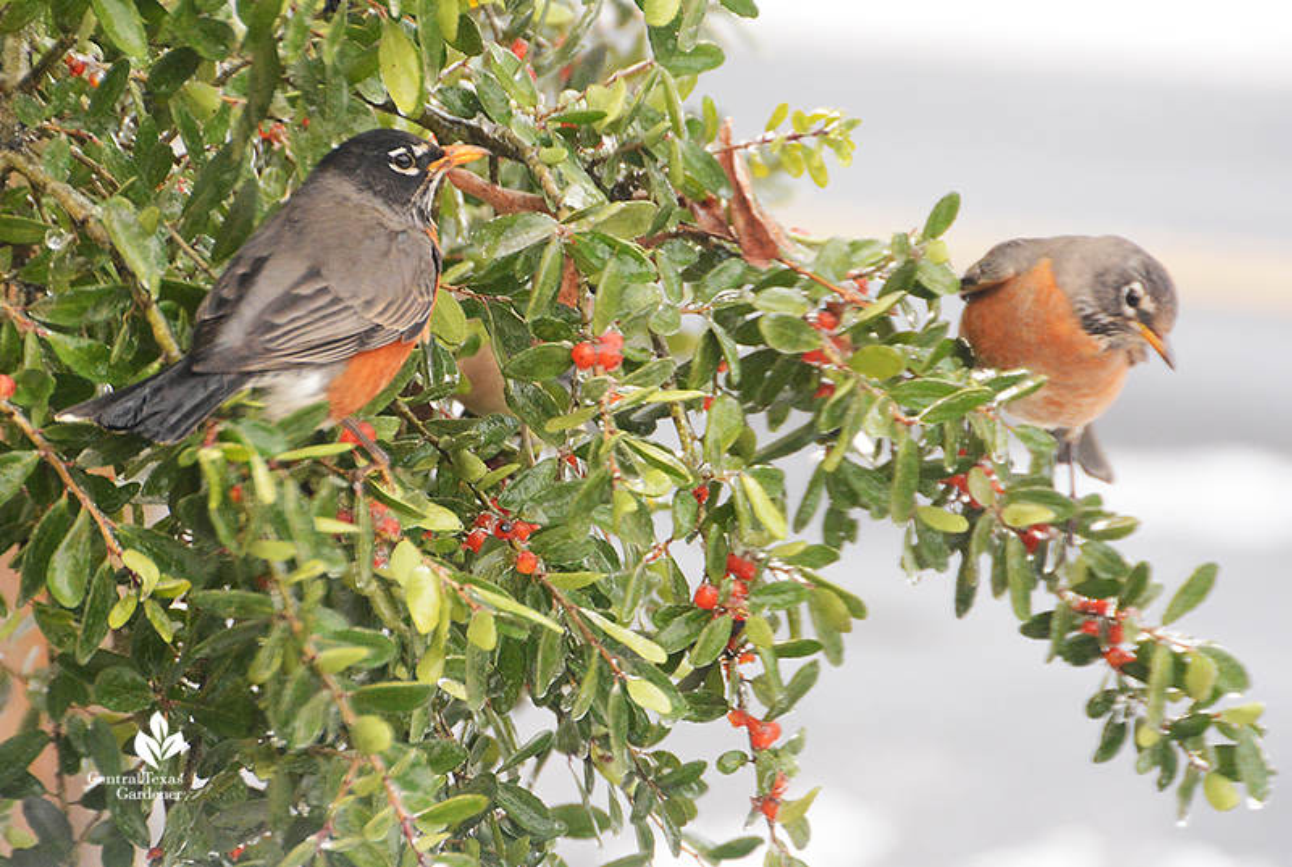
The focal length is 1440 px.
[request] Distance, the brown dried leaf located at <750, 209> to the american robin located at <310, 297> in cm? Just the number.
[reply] 20.7
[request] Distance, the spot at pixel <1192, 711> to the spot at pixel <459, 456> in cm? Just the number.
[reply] 36.7
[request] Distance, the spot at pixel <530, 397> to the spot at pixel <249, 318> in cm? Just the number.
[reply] 12.8
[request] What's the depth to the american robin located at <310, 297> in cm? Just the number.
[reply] 65.0
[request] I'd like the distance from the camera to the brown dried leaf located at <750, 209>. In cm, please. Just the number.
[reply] 67.3
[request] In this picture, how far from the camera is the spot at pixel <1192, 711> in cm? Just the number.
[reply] 68.0
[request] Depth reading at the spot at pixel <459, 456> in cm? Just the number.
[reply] 67.2
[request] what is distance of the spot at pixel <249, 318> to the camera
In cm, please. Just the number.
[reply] 60.7
